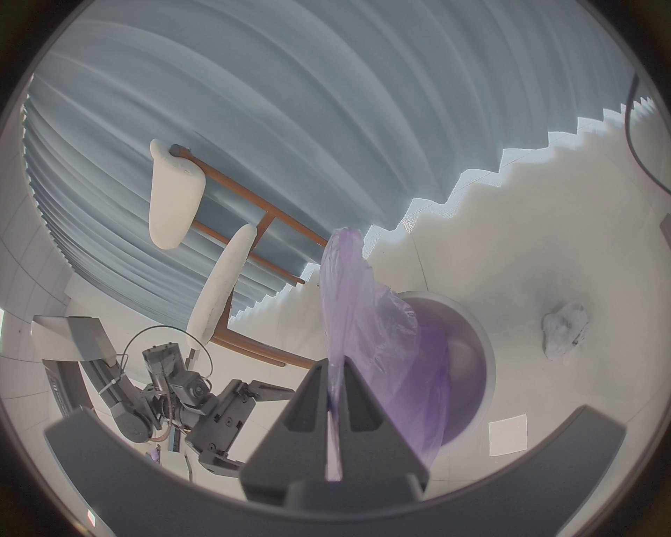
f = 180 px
The distance from the camera to the surface at <302, 231> is 605 mm.
In this image, the depth of the surface at <214, 333> is roughly 309 mm.
Straight-line distance, the surface at <249, 230> to the surface at <302, 231>: 194 mm.
The photo places the surface at <452, 130> at a depth of 398 mm.
